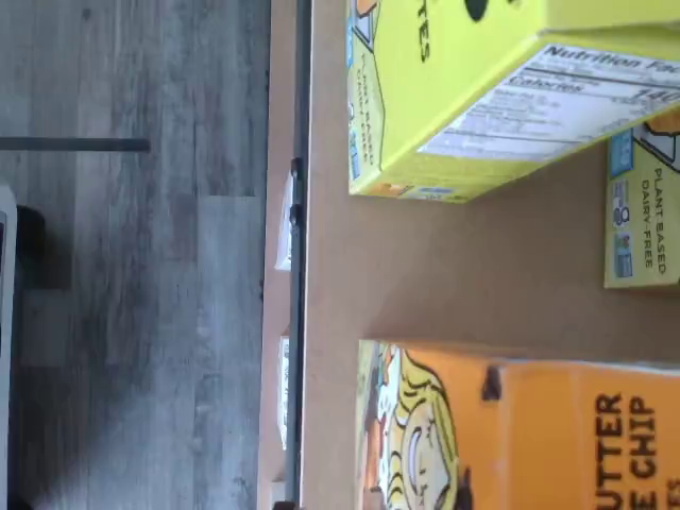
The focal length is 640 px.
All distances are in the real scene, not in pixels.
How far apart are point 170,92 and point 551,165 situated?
0.806m

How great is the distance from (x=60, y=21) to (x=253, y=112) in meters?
0.309

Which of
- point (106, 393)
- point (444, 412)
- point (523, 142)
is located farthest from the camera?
point (106, 393)

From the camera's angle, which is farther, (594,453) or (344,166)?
(344,166)

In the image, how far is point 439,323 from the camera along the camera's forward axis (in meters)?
0.255

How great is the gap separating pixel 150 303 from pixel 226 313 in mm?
109

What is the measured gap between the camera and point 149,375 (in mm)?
915

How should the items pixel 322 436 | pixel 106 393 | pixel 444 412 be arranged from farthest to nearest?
pixel 106 393 → pixel 322 436 → pixel 444 412

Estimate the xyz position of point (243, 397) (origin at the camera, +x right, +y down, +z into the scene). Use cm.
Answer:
(-15.3, 19.0, 93.0)

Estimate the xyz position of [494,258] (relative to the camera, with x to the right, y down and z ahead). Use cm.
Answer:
(5.9, -0.3, 26.1)

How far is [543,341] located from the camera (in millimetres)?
261

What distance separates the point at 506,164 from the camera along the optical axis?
19.5 cm

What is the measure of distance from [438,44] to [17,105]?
3.084ft

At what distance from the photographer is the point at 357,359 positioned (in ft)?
0.813

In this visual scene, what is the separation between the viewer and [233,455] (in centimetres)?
92.0

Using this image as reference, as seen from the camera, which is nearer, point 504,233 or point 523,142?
point 523,142

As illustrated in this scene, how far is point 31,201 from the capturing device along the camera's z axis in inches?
36.19

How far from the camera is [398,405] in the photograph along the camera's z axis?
6.83 inches

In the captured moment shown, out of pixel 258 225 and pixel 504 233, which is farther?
pixel 258 225

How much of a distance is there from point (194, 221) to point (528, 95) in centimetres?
85.3

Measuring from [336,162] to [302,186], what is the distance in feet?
0.069

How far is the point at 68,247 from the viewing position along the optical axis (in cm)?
91.8

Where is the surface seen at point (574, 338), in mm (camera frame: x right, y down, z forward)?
(92, 29, 263)
